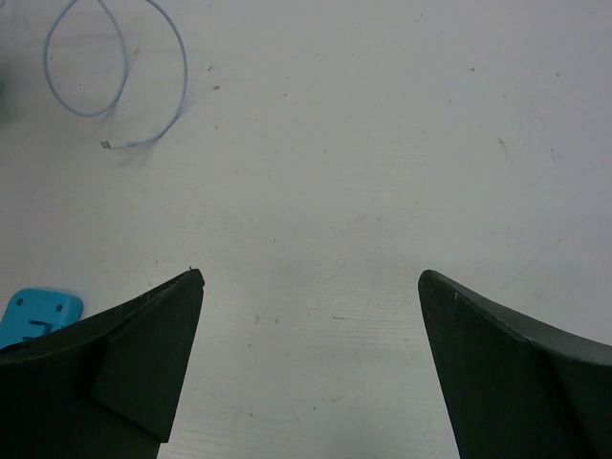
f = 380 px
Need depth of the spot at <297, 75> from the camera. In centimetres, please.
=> approx. 37.0 cm
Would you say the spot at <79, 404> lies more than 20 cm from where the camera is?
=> no
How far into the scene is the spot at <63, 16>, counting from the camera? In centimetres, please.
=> approx. 43.2 cm
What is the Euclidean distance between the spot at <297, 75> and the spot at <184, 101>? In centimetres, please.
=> approx. 11.6 cm
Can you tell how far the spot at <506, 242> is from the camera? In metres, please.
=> approx. 0.295 m
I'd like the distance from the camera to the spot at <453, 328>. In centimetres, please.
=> approx. 11.4 cm
